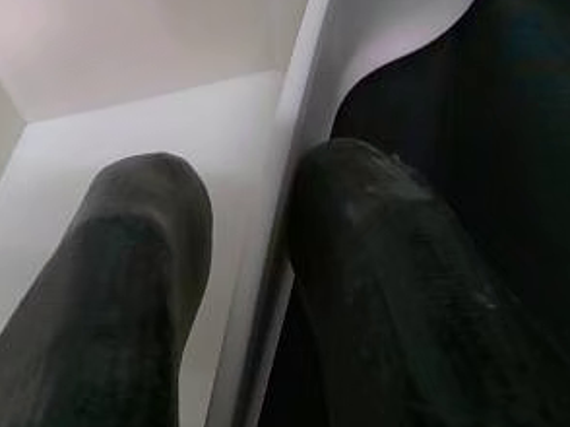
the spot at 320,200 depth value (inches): 3.4
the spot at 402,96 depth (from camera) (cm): 15.3
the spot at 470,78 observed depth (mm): 153
